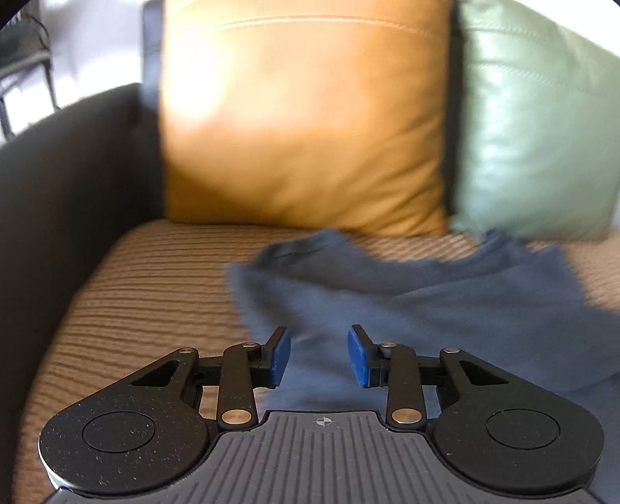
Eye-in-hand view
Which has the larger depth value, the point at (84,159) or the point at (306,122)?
The point at (84,159).

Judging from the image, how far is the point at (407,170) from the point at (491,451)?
11.8 inches.

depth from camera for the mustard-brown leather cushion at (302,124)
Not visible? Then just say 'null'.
10.7 inches.

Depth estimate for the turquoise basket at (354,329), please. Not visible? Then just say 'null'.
null

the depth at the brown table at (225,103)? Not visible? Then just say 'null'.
null

